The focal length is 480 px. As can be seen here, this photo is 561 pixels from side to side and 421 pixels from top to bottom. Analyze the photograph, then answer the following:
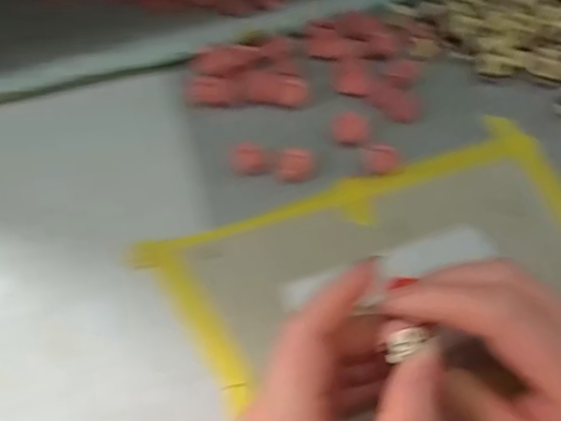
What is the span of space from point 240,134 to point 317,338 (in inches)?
6.00

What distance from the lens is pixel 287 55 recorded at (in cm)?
31.9

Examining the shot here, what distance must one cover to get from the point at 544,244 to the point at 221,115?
20.3 cm

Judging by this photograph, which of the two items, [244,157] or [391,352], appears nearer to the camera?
[391,352]

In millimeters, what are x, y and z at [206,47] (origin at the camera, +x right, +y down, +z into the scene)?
(-50, -109, 324)

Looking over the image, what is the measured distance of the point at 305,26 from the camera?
33.3 cm

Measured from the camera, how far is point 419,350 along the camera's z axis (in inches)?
7.35

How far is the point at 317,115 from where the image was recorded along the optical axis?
0.296m

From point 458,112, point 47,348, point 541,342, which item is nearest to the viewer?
point 541,342

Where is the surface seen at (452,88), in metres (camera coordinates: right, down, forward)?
(0.113, -0.080, 0.316)

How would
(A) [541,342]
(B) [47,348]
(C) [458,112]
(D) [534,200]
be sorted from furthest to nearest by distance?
1. (C) [458,112]
2. (D) [534,200]
3. (B) [47,348]
4. (A) [541,342]

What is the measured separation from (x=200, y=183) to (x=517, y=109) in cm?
20.7

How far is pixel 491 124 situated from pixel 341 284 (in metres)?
0.177

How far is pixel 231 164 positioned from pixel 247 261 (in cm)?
6.3

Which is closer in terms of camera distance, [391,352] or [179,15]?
[391,352]

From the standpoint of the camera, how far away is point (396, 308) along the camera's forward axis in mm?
197

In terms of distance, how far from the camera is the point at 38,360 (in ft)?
0.825

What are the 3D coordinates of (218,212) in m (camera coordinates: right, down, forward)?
(-0.037, 0.001, 0.289)

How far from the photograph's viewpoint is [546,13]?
1.088 feet

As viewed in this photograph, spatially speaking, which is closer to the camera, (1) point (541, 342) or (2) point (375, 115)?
(1) point (541, 342)

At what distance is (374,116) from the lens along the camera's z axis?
301mm

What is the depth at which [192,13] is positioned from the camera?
331mm

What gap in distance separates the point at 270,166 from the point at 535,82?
183 mm
